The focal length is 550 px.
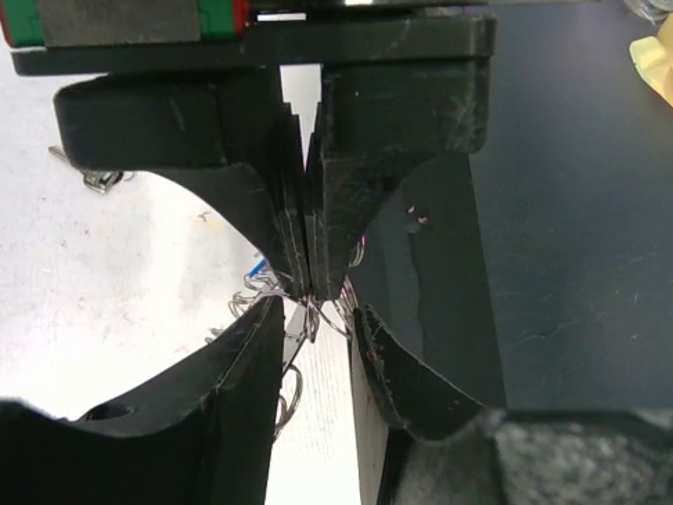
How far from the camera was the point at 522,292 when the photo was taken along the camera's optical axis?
1.582ft

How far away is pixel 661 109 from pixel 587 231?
7.34 inches

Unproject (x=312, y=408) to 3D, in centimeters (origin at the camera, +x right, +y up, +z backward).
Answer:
(-1.8, -11.7, -40.9)

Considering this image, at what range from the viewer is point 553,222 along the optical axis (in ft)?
1.671

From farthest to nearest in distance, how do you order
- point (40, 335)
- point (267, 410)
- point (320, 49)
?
point (40, 335) > point (267, 410) > point (320, 49)

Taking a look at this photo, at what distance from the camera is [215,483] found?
0.071m

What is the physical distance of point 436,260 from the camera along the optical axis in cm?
46.5

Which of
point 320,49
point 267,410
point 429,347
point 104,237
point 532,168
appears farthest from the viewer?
point 532,168

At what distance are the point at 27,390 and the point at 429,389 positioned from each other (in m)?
0.360

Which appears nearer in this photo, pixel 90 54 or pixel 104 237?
pixel 90 54

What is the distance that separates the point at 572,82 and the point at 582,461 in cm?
60.5

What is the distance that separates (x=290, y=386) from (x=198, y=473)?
355 mm

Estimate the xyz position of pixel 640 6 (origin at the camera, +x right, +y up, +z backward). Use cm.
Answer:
(33.1, 26.8, -58.6)

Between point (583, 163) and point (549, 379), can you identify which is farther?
point (583, 163)

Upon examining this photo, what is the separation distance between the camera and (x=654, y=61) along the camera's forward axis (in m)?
0.583

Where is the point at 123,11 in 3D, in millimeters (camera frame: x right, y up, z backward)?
(-27, 31, -69)

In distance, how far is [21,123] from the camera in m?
0.402

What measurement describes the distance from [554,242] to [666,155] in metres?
0.185

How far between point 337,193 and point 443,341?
14.16 inches

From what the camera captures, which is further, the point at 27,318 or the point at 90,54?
the point at 27,318

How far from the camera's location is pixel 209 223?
0.422 metres

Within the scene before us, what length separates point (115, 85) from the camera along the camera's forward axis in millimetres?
73

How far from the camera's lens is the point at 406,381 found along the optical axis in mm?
89
